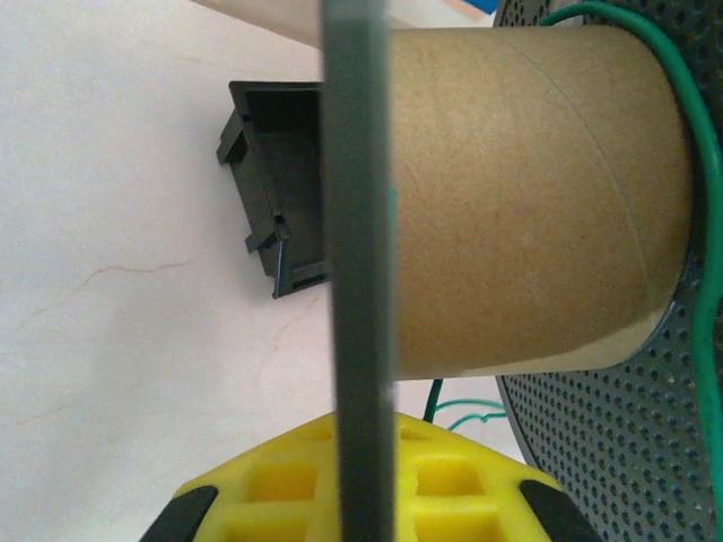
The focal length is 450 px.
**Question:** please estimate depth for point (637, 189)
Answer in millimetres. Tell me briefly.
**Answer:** The camera is separated from point (637, 189) by 78 millimetres.

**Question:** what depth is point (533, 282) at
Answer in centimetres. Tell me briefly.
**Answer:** The z-distance from the camera to point (533, 282) is 7.9 centimetres.

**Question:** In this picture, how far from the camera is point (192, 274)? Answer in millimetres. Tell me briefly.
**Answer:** From the viewpoint of this photo, point (192, 274) is 386 millimetres away.

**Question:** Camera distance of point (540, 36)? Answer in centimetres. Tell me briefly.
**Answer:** The distance between the lens and point (540, 36) is 8.4 centimetres.

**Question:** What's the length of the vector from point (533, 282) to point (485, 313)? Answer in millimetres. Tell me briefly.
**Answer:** A string stretched from point (533, 282) to point (485, 313) would measure 10 millimetres.

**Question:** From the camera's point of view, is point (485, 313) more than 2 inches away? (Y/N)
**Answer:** Y

